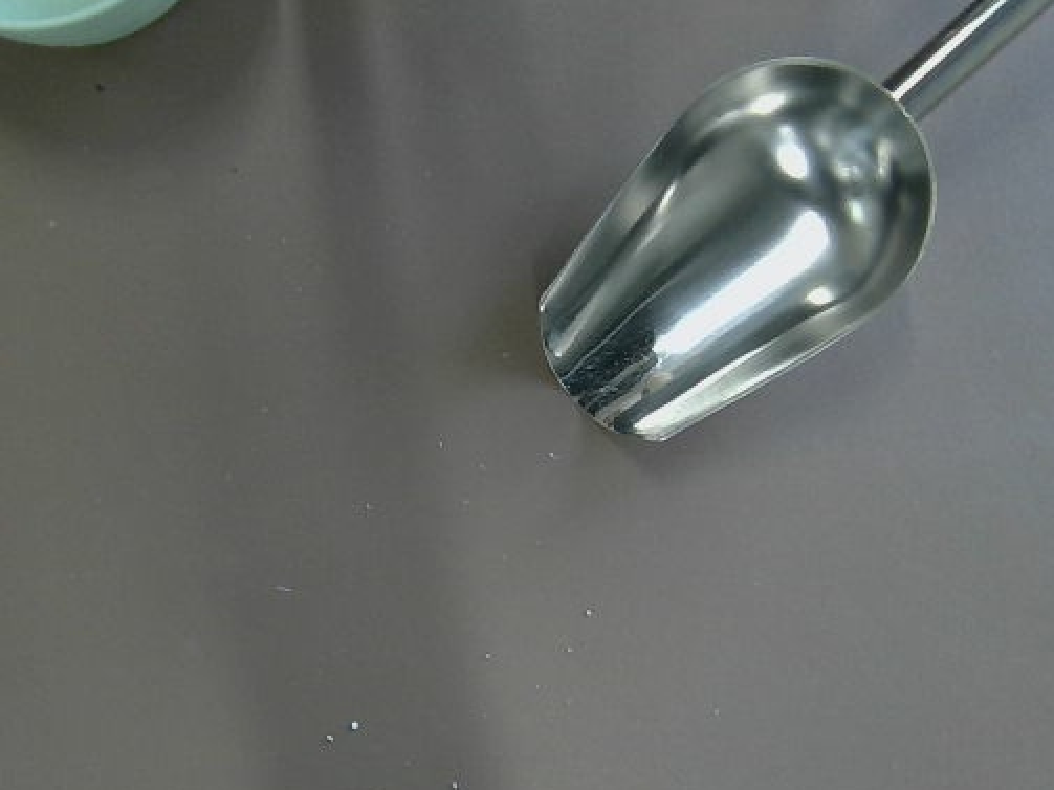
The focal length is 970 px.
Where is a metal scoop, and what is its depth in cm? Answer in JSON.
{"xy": [744, 239], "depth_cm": 34.5}
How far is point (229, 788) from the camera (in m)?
0.384
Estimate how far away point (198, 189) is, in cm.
38.6
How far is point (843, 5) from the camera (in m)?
0.368
